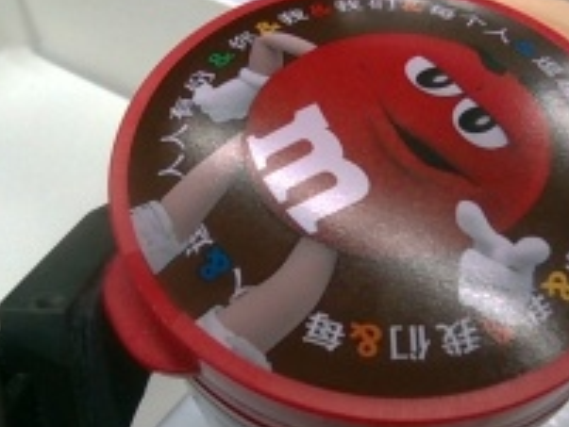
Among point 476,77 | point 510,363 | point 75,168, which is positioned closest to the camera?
point 510,363

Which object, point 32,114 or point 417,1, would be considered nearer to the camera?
point 417,1

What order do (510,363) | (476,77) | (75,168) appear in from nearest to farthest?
(510,363) → (476,77) → (75,168)

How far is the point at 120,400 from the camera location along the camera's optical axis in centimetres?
8.2

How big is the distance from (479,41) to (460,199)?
0.091ft

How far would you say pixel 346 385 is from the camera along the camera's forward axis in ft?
0.198

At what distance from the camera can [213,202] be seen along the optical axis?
73mm

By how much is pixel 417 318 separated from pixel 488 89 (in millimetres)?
35

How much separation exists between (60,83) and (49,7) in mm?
46

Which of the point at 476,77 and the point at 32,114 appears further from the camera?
the point at 32,114

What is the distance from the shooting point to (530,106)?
7.9 cm

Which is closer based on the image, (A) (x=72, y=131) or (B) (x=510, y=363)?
(B) (x=510, y=363)

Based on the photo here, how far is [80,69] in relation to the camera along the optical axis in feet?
1.307

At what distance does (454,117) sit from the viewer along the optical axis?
0.078 metres

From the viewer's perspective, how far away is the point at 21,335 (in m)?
0.069

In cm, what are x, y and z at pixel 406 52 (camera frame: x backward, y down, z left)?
(-8.5, -2.3, -1.7)

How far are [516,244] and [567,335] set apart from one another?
0.011 metres

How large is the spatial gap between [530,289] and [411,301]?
0.043 ft

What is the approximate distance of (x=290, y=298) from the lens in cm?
6.6

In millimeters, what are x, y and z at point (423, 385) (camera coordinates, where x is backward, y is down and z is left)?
(-60, 17, -14)

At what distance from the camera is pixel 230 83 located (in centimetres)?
8.3

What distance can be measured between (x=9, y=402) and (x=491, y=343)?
0.051 m

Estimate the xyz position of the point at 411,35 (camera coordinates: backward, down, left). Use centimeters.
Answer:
(-8.7, -2.5, -1.8)
